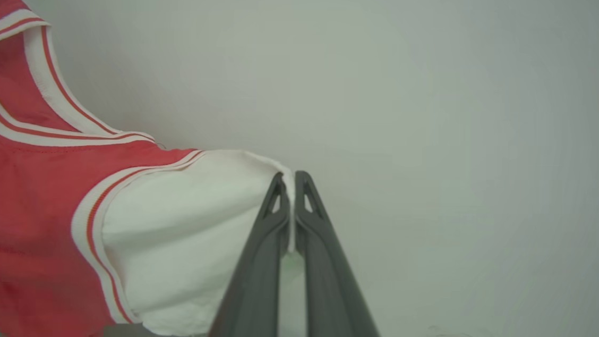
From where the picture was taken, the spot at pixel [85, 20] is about 29.4 centimeters away.
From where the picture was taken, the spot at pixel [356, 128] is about 29.9 centimeters away.
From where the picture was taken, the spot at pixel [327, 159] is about 32.2 centimeters away.
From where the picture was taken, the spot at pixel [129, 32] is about 29.2 centimeters away.
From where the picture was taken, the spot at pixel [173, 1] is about 26.9 centimeters away.
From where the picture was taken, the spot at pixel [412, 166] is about 30.7 centimeters away.
